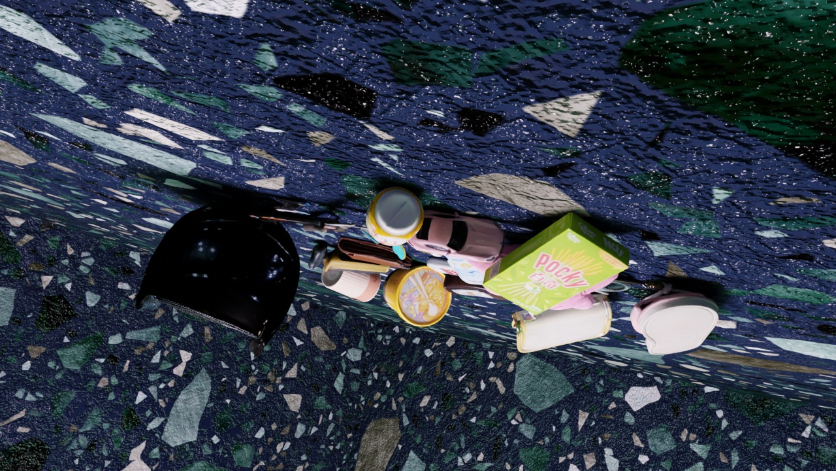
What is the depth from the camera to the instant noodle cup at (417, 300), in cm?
120.9
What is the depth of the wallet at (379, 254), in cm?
111.1
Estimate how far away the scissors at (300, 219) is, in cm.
87.5
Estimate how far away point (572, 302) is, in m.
0.739
